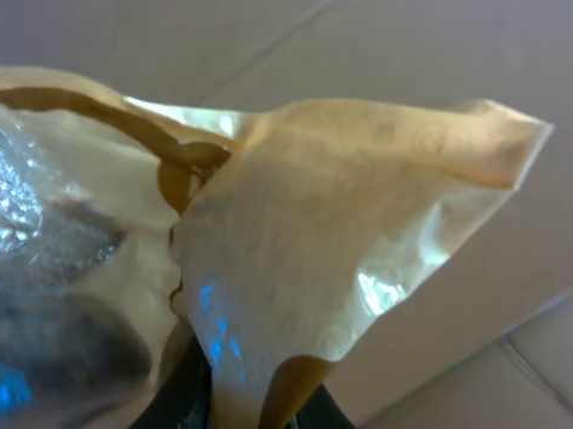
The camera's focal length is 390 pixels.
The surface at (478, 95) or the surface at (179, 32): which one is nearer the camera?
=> The surface at (179, 32) is the nearer one.
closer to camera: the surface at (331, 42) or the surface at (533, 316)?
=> Pretty sure it's the surface at (331, 42).
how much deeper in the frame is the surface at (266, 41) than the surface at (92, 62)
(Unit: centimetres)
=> Roughly 3.0 cm farther from the camera.
